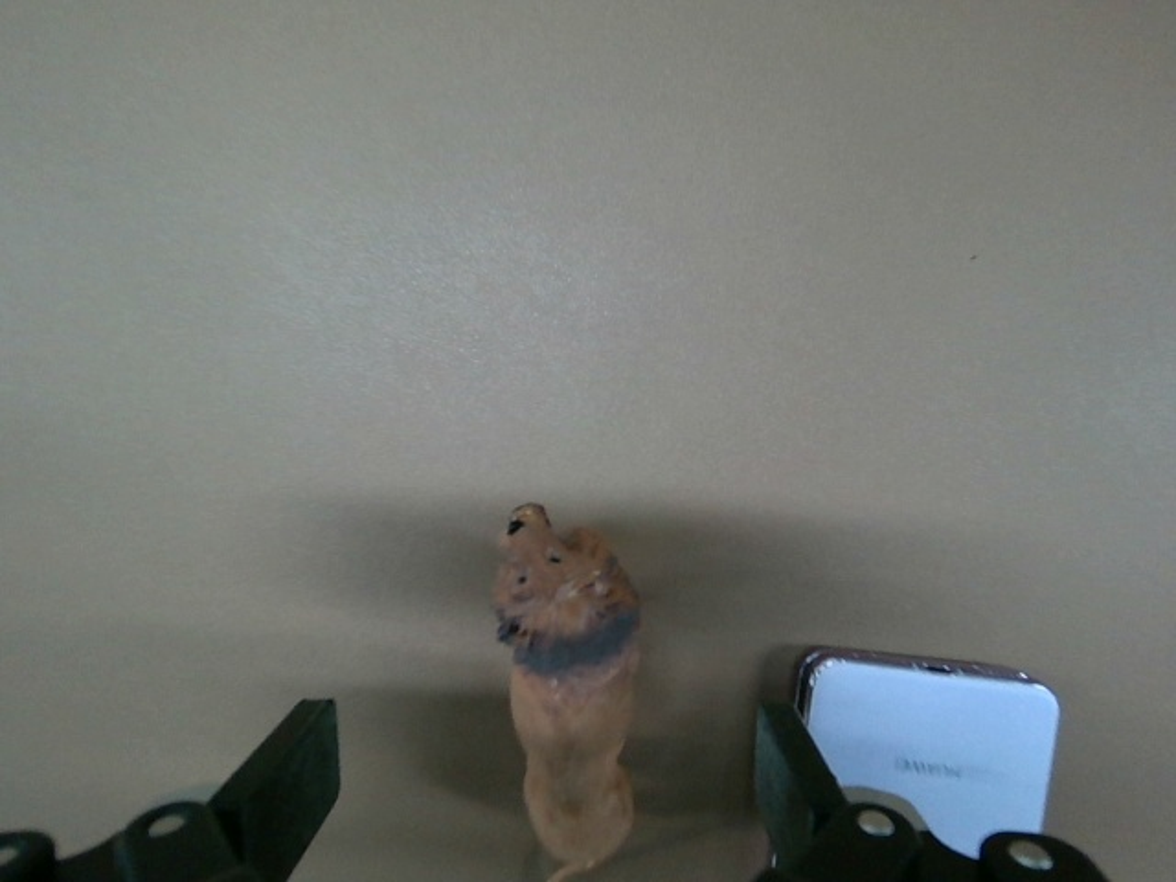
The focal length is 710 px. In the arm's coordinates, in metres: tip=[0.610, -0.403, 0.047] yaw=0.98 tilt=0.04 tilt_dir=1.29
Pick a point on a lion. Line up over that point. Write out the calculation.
Lion: pixel (563, 708)
Going straight down, the gripper lands at: (549, 707)
Offset right in the image ≈ 0.003 m
Offset up in the image ≈ -0.001 m
Image right, in the arm's axes = (cos(yaw), sin(yaw)) = (cos(0.98), sin(0.98)) = (0.557, 0.830)
Image up, in the arm's axes = (-sin(yaw), cos(yaw)) = (-0.830, 0.557)
Move = offset right · image right + offset up · image up = 0.003 · (0.557, 0.830) + (-0.001) · (-0.830, 0.557) = (0.003, 0.002) m
Goal = tip + move = (0.610, -0.403) + (0.003, 0.002) = (0.613, -0.401) m
Distance to move = √(0.003² + 0.002²) = 0.004 m
Lined up before the move (within 0.02 m)? 0.004 < 0.02, so yes
